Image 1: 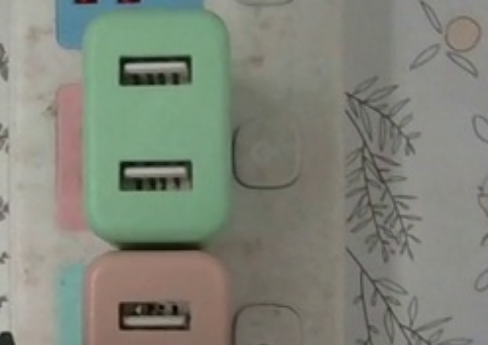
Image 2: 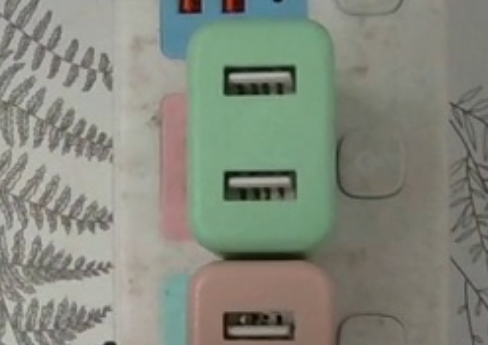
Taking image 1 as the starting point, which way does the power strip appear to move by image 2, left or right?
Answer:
right
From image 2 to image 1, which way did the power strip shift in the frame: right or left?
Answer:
left
